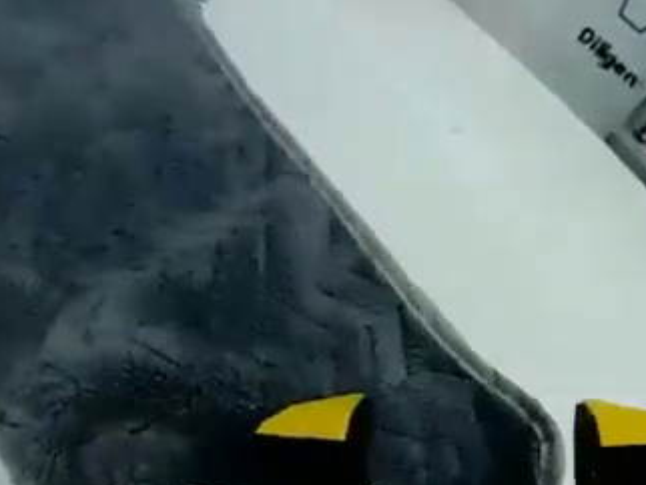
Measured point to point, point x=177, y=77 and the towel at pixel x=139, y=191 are 8.1 cm apart.
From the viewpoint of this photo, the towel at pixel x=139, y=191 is 14.6 cm away.
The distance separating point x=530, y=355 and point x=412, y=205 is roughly 10.5 cm.
